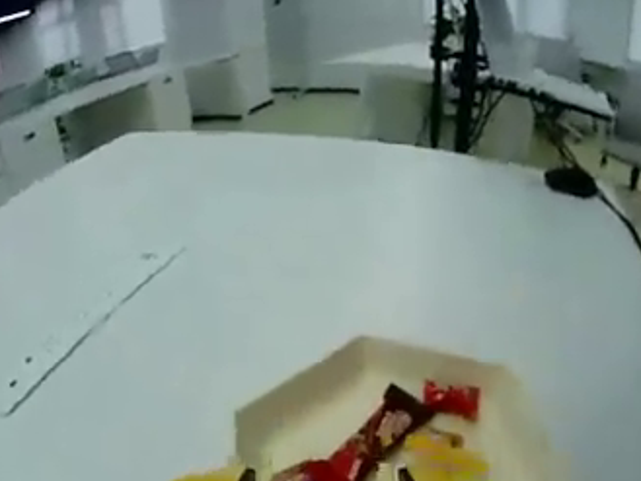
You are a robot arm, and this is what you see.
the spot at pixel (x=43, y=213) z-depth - 66 centimetres
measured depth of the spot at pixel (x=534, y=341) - 33 centimetres
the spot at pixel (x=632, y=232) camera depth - 48 centimetres
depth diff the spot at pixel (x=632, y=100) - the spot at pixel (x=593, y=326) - 173 centimetres
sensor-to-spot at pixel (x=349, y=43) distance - 439 centimetres
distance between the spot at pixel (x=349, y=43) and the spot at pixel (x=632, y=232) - 452 centimetres
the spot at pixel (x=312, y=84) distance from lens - 480 centimetres
